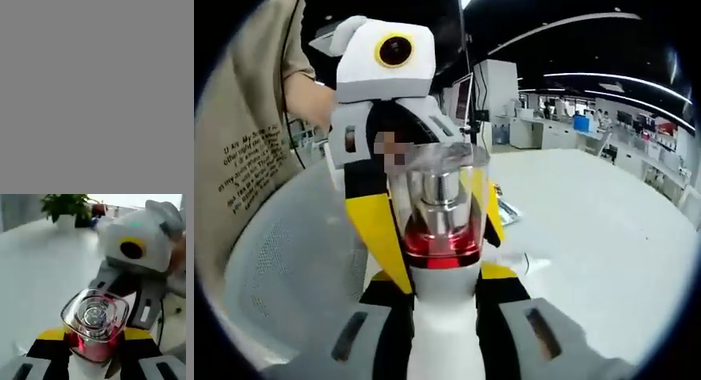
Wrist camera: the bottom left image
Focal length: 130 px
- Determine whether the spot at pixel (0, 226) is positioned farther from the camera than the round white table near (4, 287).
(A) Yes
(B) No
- A
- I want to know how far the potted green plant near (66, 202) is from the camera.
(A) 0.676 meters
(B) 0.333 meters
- A
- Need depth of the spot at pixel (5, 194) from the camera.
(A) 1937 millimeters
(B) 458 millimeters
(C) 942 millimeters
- A
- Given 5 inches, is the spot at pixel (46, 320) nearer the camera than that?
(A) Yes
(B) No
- B
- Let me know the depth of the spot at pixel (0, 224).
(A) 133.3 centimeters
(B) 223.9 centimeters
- B
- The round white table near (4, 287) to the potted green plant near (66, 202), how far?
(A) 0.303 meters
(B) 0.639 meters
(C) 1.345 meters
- B
